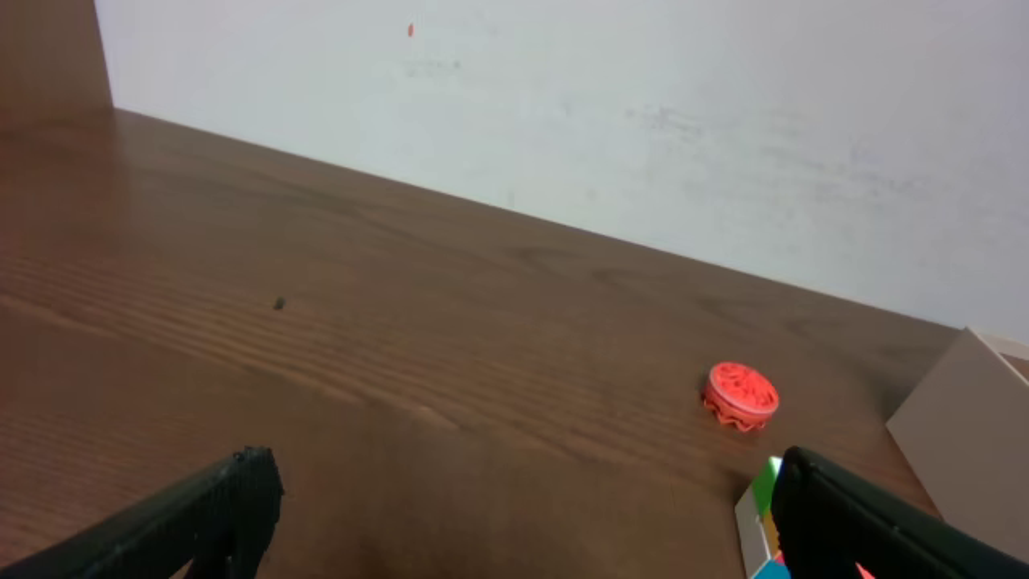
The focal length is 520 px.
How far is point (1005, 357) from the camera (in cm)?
33.8
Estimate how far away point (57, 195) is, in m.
0.441
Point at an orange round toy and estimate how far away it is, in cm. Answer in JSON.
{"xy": [742, 396], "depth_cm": 37.6}
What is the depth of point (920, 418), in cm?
39.2
